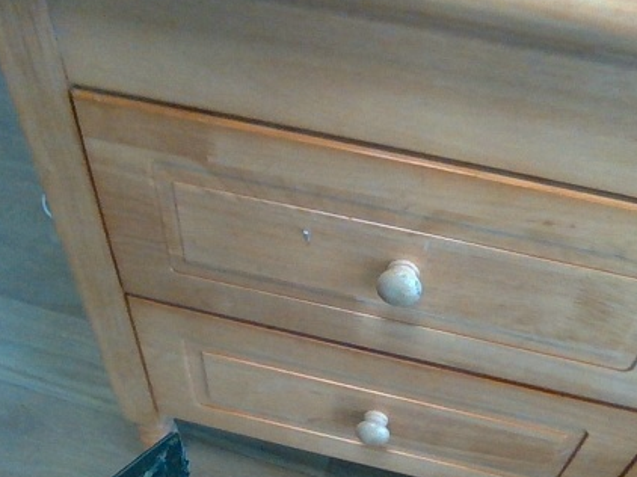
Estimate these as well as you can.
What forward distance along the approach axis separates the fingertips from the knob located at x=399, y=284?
21.6 cm

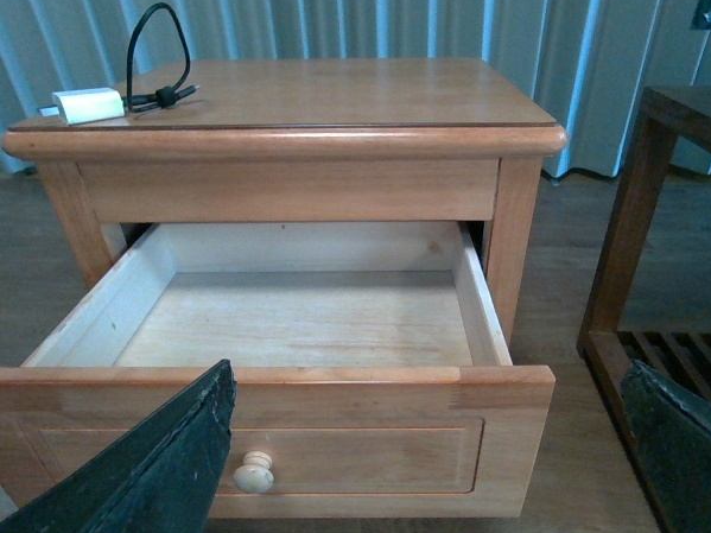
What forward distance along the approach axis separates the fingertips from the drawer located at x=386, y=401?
12.8 cm

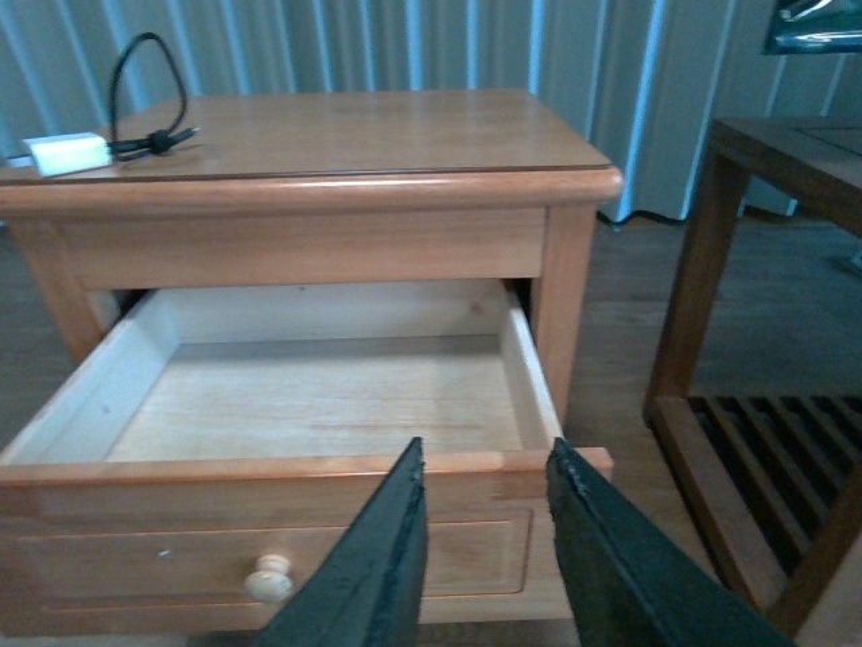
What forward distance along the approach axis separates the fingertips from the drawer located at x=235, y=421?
28.2 cm

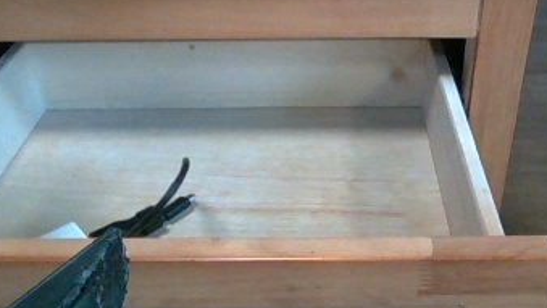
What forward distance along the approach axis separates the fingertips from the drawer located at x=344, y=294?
12.7 cm

